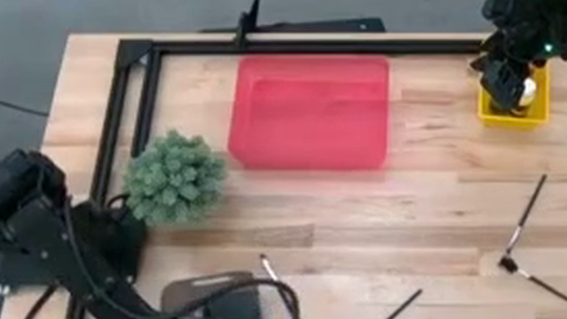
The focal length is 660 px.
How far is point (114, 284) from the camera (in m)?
0.61
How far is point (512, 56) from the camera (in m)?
0.80
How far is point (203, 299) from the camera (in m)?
0.76
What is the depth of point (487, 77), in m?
0.77
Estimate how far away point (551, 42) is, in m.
0.76
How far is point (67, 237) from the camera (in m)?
0.61
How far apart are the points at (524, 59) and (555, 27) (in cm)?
6.5
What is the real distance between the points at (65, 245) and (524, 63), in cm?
54.4
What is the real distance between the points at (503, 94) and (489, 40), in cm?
13.1
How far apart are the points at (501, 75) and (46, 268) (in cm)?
51.1
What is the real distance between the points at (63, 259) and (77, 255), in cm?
1.3
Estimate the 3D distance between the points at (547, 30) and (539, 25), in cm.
1.1
